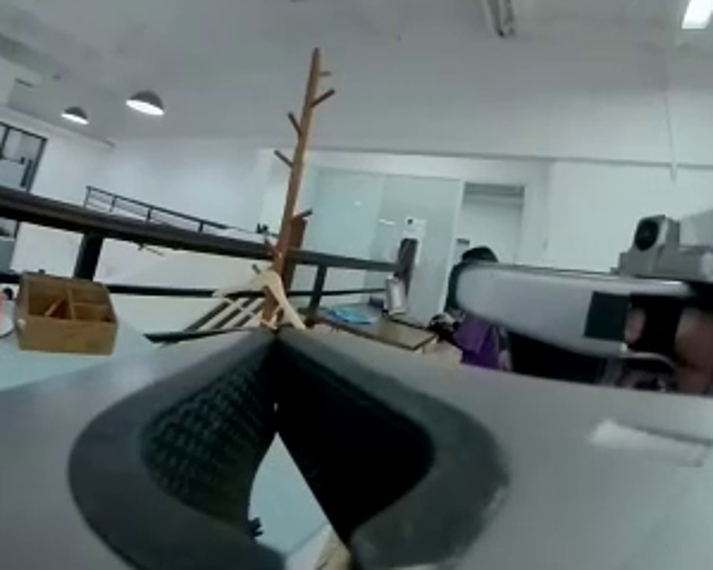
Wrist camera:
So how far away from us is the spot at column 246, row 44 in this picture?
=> About 3.90 meters.
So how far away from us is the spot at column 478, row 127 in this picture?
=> About 3.19 meters.
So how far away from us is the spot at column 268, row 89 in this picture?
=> About 4.14 meters.
